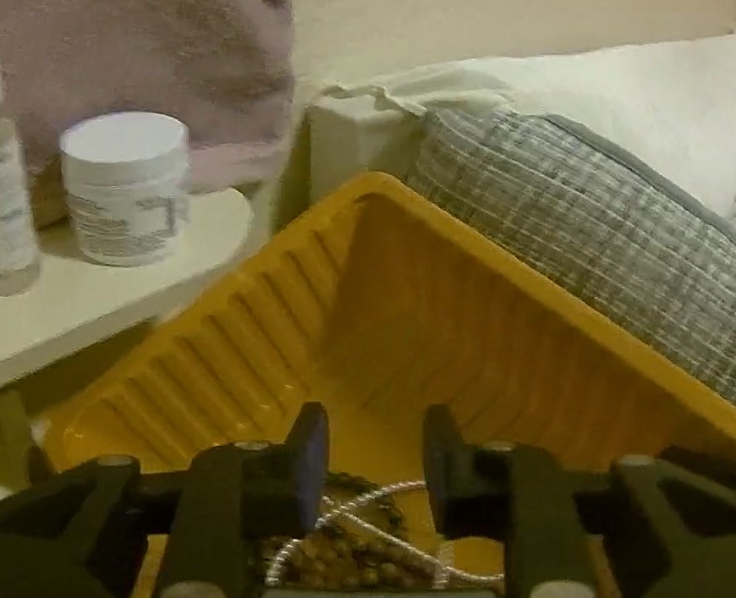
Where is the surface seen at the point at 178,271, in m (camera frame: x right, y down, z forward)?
(-0.092, -0.013, 0.296)

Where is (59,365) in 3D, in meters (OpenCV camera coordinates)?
(-0.145, 0.033, 0.271)

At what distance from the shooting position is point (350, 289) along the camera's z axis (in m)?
0.328

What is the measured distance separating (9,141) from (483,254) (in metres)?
0.212

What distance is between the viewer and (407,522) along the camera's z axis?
0.267 m

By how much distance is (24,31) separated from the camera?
24.4 centimetres

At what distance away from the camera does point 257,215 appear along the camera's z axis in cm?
49.3

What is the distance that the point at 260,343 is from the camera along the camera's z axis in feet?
1.016

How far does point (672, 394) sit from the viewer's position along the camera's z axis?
8.14 inches

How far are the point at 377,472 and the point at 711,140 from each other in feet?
2.183

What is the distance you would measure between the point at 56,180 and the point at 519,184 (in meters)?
0.257

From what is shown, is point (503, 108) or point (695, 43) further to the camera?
point (695, 43)

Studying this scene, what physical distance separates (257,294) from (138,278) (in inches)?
2.30

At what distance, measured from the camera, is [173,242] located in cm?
30.2

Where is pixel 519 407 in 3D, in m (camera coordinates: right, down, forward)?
(0.071, 0.051, 0.288)

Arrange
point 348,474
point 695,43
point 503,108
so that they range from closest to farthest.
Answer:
point 348,474
point 503,108
point 695,43

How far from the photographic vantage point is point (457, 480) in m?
0.098

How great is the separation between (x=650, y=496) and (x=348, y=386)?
0.811ft

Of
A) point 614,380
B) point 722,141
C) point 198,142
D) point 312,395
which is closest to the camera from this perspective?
point 614,380

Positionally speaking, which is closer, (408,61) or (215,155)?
(215,155)

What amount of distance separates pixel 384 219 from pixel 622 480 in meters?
0.237

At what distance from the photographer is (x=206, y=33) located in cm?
31.8

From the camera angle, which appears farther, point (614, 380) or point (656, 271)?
point (656, 271)
